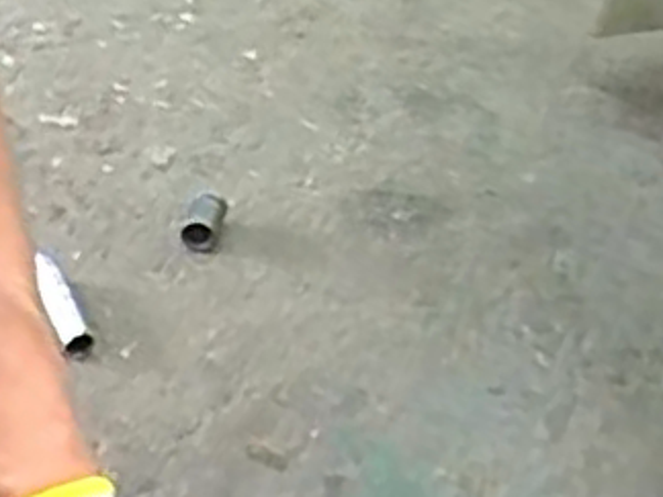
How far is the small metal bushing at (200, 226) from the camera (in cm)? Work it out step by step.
Opposite edges: (214, 194), (192, 251)
True size ≈ 4.3 cm
Size in the image = sqrt((214 - 192)^2 + (251 - 194)^2) = 61 px
Focal length ≈ 1210 px
Depth = focal length * true size / size in the image = 1210 * 4.3 / 61 = 85.3 cm
